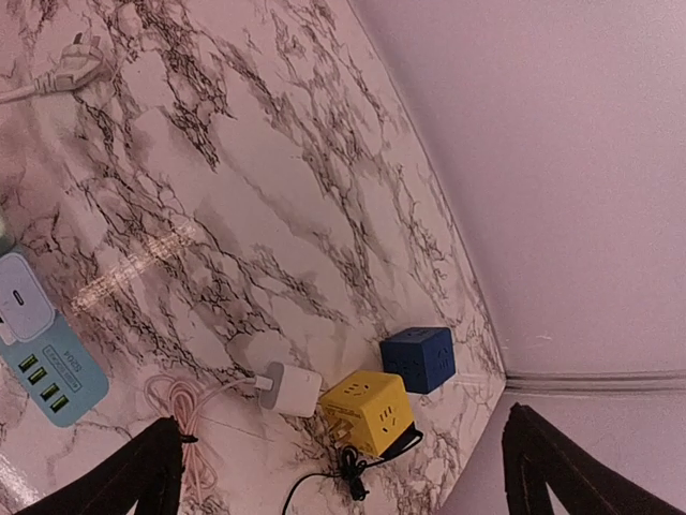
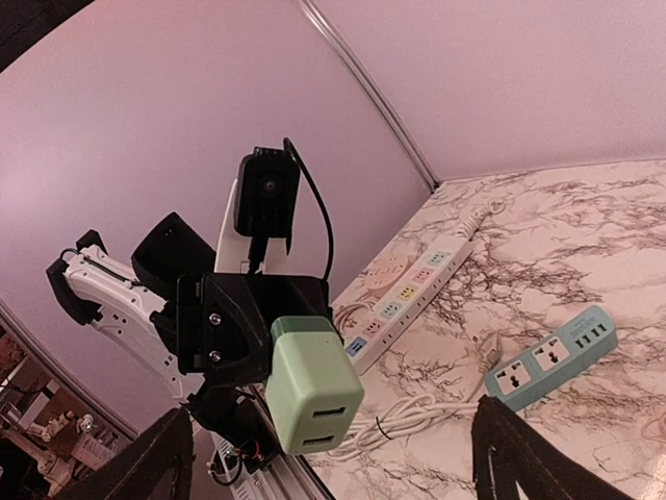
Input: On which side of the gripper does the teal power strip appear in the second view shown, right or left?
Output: Right
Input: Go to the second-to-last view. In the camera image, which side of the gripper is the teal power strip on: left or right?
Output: Left
